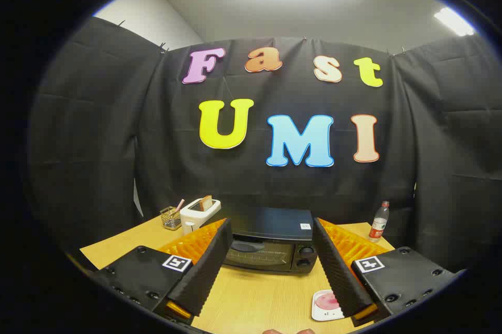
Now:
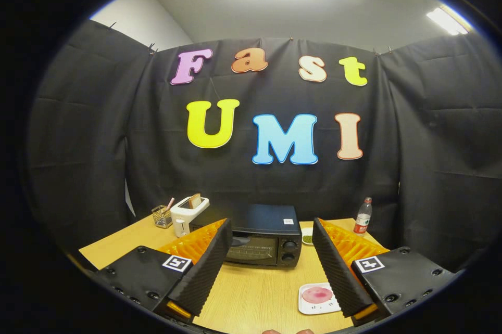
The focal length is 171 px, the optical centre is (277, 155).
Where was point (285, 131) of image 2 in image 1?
[301, 132]
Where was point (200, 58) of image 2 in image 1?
[212, 57]
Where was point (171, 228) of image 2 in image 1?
[180, 230]
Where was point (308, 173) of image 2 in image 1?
[323, 176]
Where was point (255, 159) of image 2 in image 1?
[269, 161]
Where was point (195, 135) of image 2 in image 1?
[207, 135]
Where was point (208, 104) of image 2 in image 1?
[221, 103]
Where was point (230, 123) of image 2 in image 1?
[244, 123]
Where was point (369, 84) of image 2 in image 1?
[384, 85]
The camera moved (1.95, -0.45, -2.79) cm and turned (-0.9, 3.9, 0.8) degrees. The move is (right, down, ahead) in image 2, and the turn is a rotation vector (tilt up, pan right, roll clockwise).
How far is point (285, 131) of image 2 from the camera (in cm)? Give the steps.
In image 1: (301, 132)
Lens distortion: small
Without the rotation = (301, 132) rotated by (0.9, -3.9, -0.8) degrees = (289, 129)
Parallax in x = 289 - 285 = 4 px, too small to triangulate
Depth by eye ≈ 93.2 cm
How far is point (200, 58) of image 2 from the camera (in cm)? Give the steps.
In image 1: (212, 57)
Lens distortion: too large to triangulate
Depth by eye ≈ 84.0 cm
